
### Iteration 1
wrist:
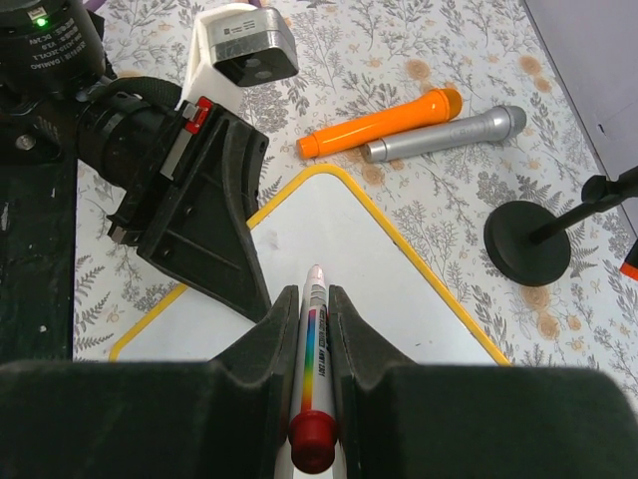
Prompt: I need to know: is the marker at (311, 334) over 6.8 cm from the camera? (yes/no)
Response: yes

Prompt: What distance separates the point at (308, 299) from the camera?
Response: 14.8 cm

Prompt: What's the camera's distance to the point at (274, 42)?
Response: 20.8 cm

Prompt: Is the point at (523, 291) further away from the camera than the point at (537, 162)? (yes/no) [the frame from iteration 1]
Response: no

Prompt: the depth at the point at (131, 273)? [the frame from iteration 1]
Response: 41.2 cm


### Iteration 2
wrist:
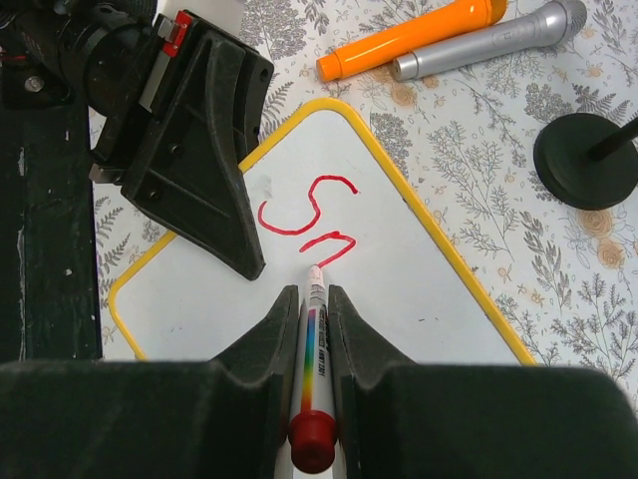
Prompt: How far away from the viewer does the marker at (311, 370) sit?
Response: 9.4 cm

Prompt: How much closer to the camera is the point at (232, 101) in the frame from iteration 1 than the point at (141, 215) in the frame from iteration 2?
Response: 14.5 cm

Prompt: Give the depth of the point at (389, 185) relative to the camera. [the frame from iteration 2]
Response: 18.7 cm

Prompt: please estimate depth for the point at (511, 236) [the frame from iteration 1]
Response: 48.9 cm

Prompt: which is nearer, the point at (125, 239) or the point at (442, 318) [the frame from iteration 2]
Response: the point at (442, 318)

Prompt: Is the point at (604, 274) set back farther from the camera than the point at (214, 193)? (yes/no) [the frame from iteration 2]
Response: yes

